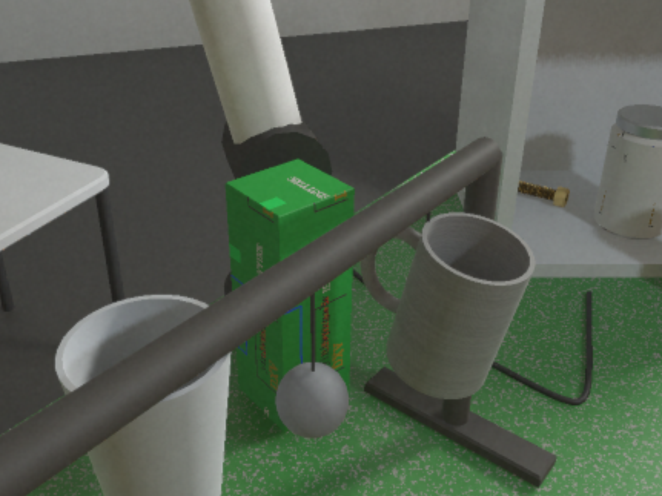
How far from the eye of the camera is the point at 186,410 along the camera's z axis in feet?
0.966

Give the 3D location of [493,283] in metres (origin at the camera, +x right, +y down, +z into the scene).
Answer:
(0.090, 0.019, 0.398)

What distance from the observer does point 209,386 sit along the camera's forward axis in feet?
0.980

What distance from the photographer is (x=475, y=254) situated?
0.464 m

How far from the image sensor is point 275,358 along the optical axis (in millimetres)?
558

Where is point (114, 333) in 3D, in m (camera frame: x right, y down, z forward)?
(-0.104, 0.041, 0.342)

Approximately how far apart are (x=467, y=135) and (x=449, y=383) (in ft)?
1.658

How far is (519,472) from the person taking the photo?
55.2 centimetres

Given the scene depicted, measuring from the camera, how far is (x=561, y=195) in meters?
0.878

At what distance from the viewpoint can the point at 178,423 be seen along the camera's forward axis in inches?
11.65

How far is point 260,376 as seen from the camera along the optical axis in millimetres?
591

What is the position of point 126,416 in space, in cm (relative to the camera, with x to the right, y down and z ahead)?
(-7.5, 6.2, 26.4)

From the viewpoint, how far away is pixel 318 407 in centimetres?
37.4
